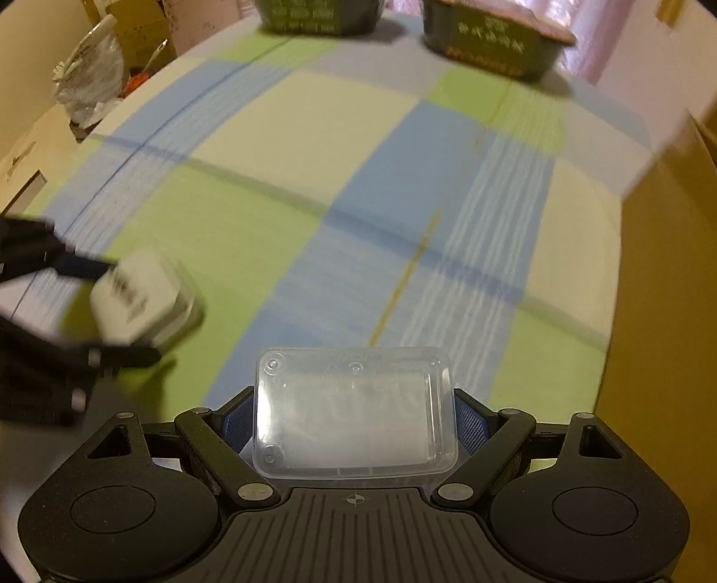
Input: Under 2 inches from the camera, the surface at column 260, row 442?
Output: No.
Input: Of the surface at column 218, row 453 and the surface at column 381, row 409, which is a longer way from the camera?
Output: The surface at column 381, row 409.
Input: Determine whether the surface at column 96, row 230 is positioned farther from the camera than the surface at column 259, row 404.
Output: Yes.
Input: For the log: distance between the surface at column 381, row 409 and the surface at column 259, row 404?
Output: Approx. 1.8 inches.
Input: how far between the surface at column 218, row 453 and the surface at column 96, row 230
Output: Approx. 10.2 inches.
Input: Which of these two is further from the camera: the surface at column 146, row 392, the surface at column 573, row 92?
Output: The surface at column 573, row 92.
